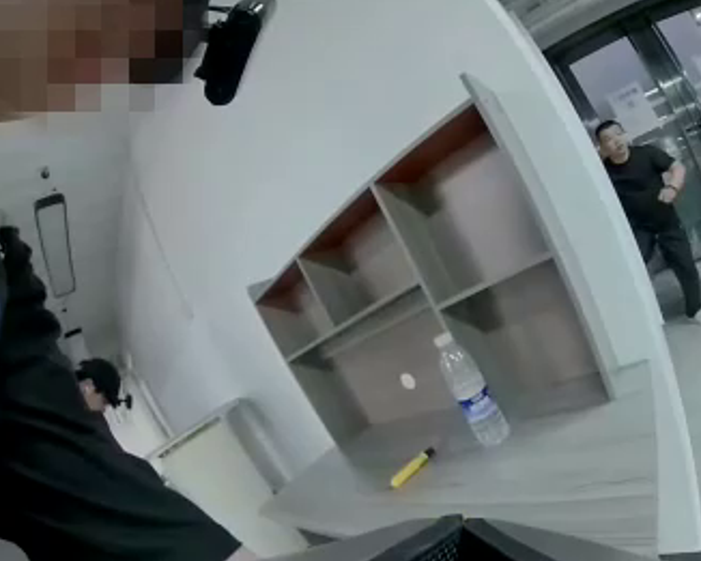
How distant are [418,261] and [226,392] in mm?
1620

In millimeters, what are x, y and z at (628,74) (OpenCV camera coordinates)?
(2323, -2123, 2137)

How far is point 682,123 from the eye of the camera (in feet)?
6.118

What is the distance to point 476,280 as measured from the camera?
66.4 centimetres

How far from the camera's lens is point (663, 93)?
1.945 m

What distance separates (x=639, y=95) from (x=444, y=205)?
10.443 ft

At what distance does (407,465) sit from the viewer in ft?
1.864

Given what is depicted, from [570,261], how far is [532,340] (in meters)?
0.216

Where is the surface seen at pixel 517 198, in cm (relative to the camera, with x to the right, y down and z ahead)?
(30.3, -16.8, 56.6)

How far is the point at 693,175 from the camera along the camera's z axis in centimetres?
189.7

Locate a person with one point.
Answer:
(648,200)

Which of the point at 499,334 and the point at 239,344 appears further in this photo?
the point at 239,344

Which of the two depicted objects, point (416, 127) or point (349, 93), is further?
point (349, 93)

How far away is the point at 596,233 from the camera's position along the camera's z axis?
0.475 meters

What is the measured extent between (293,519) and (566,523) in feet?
2.102

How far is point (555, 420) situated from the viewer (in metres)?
0.447

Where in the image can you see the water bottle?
[467, 396]

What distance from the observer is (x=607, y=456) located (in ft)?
0.948

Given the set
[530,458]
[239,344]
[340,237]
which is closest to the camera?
[530,458]
